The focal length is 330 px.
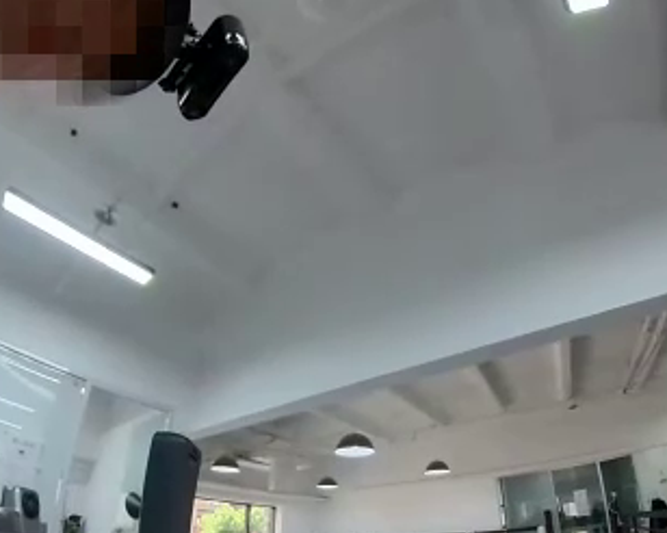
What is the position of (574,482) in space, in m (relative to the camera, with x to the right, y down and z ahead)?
(4.811, 3.846, 4.458)

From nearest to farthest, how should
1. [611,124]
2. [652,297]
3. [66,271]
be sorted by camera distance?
1. [652,297]
2. [611,124]
3. [66,271]

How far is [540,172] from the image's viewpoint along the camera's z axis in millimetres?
2289

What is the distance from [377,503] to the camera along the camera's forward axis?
545.4cm

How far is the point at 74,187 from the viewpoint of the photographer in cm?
271.9

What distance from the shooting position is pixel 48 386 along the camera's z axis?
95.32 inches

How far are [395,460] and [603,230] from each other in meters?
6.08

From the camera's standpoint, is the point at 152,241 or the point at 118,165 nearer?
the point at 118,165

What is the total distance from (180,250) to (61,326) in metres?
1.46

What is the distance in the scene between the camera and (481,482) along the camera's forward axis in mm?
4777

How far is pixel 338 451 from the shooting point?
353.0 centimetres

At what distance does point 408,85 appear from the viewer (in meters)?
2.35

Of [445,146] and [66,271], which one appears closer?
[445,146]

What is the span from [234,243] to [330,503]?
602.5cm

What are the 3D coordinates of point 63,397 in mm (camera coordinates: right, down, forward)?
(-2583, 1026, 2449)

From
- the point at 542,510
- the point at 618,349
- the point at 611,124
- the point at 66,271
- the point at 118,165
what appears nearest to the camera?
the point at 611,124

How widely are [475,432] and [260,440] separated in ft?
14.75

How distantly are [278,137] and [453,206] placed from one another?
1454mm

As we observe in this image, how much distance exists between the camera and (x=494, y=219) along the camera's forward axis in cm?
228.2

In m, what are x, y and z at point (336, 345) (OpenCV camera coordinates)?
(0.022, 0.593, 2.451)

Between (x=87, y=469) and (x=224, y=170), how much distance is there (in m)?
3.79

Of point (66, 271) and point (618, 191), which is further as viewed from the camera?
point (66, 271)

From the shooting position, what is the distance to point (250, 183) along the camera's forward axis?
2.89 meters
